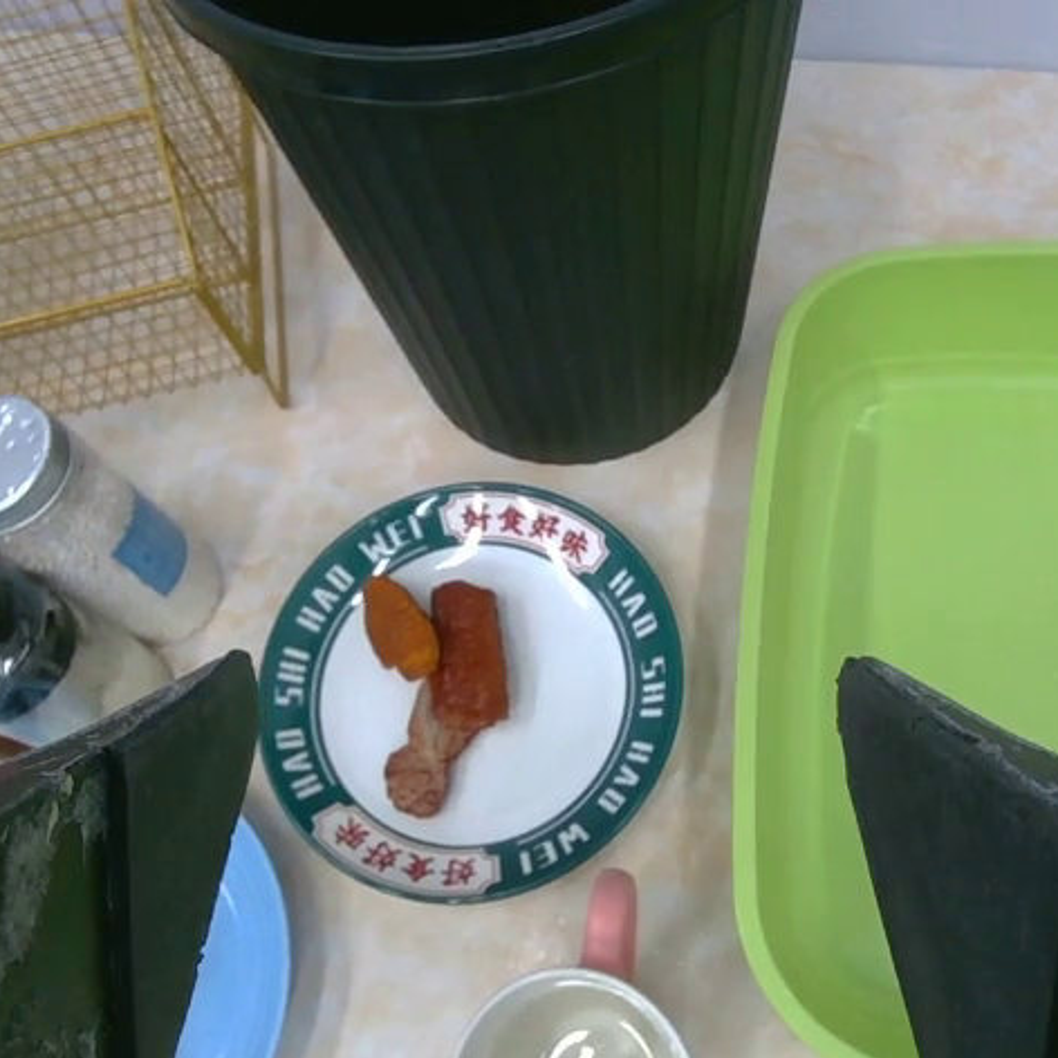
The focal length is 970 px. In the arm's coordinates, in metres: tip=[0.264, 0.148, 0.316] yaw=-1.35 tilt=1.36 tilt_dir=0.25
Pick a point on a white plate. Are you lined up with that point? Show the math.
White plate: at (516, 521)
Where the gripper would land, going straight down: (635, 894)
Error right in the image ~ -0.058 m
Error up in the image ~ 0.186 m
Image right, in the arm's axes = (cos(yaw), sin(yaw)) = (cos(-1.35), sin(-1.35)) = (0.219, -0.976)
Image up, in the arm's axes = (-sin(yaw), cos(yaw)) = (0.976, 0.219)
Move = error right * image right + error up * image up = -0.058 * (0.219, -0.976) + 0.186 * (0.976, 0.219) = (0.169, 0.097) m
New position = tip + move = (0.264, 0.148) + (0.169, 0.097) = (0.433, 0.245) m
Length of the move = sqrt(0.169**2 + 0.097**2) = 0.195 m
Lined up (within 0.02 m)? 0.195 >= 0.02, so no
